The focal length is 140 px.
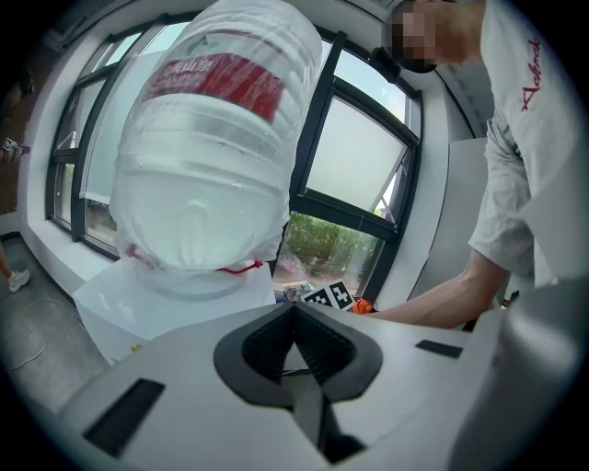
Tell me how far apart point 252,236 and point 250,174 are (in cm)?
7.6

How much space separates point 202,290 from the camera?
164 millimetres

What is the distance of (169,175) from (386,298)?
132.2 centimetres

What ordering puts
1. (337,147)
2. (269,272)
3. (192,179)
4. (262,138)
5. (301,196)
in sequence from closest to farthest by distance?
1. (192,179)
2. (262,138)
3. (269,272)
4. (301,196)
5. (337,147)

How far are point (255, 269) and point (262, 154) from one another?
23.8 cm

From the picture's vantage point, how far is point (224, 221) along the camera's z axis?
0.433 feet

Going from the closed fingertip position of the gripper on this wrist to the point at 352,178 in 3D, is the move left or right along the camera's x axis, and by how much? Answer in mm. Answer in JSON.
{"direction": "right", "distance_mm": 428}

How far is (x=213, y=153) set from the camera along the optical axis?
0.327ft

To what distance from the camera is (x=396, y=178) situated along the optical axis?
100.5 centimetres

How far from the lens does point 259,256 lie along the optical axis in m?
0.23

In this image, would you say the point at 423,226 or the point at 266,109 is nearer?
the point at 266,109

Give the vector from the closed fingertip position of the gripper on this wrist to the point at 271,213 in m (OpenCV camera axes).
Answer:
(-0.038, -0.082, 0.068)

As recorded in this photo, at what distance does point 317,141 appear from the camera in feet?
2.19

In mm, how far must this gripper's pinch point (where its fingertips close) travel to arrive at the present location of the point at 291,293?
590

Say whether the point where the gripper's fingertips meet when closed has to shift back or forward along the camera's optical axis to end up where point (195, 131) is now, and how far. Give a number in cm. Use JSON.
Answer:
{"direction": "back", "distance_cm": 2.5}

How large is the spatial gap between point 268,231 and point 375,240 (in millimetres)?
1201

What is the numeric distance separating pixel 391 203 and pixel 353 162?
1.623 ft

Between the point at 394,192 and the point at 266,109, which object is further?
the point at 394,192

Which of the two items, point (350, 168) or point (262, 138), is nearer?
point (262, 138)

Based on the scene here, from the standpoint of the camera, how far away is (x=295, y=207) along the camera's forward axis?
2.441 feet

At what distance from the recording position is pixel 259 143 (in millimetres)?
120

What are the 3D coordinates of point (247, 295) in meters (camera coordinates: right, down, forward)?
(-0.075, 0.097, 0.206)

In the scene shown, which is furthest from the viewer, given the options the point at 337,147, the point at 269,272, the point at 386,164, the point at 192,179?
the point at 386,164

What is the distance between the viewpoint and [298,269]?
111.7 cm

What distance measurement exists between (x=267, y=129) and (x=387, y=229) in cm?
109.9

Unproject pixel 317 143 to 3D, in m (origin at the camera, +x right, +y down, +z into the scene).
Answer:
(0.124, -0.498, 0.669)

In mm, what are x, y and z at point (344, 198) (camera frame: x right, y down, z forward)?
(378, -280, 988)
